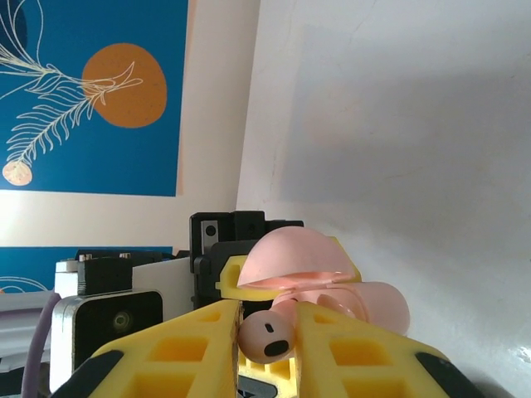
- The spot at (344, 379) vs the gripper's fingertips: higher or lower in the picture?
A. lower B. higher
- A. lower
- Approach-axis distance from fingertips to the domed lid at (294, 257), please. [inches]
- 0.4 in
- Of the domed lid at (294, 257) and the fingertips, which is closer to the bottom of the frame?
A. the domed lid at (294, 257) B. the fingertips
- B. the fingertips
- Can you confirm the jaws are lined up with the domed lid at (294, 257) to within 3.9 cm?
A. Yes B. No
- A. Yes
